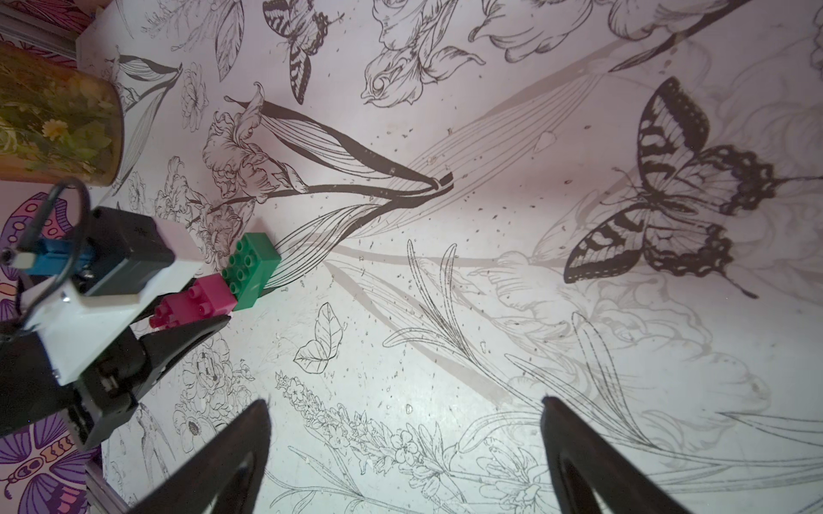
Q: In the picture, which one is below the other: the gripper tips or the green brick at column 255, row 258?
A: In the picture, the gripper tips are below the green brick at column 255, row 258.
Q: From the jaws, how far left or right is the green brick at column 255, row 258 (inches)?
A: Roughly 5.0 inches to the left.
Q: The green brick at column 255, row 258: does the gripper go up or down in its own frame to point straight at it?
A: The gripper should go down.
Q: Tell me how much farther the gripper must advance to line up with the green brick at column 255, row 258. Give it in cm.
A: Around 14.9 centimeters forward.
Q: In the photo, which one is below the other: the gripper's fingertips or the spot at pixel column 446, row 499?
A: In the photo, the spot at pixel column 446, row 499 is below the gripper's fingertips.
